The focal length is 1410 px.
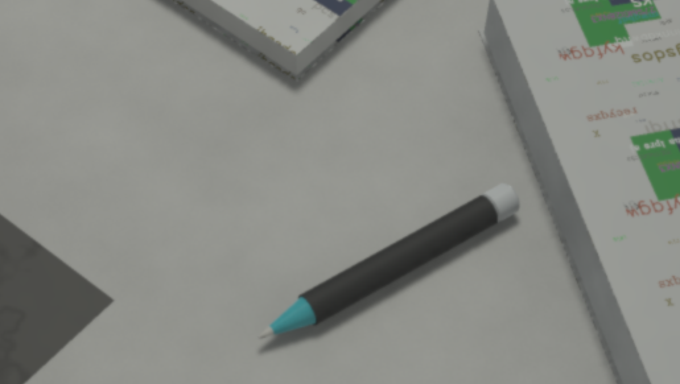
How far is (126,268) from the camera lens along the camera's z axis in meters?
0.475

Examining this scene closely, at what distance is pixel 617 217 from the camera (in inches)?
18.15

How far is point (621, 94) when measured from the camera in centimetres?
49.2

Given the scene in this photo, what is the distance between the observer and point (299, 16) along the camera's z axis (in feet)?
1.720

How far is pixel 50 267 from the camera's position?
47.4 centimetres

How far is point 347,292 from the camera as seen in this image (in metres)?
0.461

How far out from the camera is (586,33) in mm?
508

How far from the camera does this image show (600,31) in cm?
50.9

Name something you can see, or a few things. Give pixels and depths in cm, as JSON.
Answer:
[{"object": "marker", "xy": [396, 260], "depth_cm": 46.8}]
